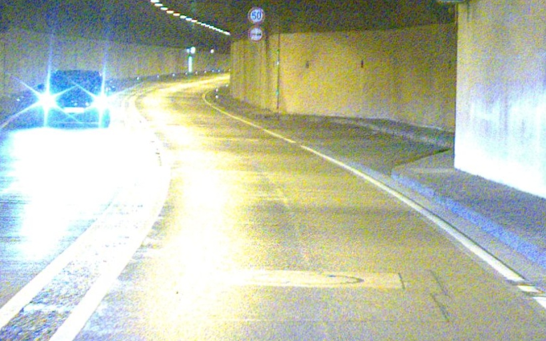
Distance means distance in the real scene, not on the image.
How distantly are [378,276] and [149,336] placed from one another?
4.53 meters

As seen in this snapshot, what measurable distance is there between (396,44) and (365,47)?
8.56ft

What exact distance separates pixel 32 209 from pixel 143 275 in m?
7.41

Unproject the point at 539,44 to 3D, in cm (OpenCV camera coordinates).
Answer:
(347, -163, 2964)

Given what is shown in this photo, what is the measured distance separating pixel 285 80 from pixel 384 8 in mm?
12510

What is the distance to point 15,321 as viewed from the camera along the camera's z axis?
45.4ft

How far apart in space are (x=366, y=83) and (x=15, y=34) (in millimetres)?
16033

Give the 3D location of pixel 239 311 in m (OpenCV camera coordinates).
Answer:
(-0.21, 0.89, 14.70)

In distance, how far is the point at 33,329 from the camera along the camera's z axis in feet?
44.0

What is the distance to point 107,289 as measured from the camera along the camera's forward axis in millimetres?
15916

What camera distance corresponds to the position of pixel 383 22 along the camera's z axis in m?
68.0

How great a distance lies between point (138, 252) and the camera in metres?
19.0

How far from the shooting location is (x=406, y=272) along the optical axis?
17.7 m

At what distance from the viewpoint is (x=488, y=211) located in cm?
2570

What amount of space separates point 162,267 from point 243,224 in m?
5.06

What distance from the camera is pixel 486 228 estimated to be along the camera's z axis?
23.1 metres

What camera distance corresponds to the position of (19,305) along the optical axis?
1486cm

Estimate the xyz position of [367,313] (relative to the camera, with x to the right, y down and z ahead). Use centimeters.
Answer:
(61, 92, 1471)
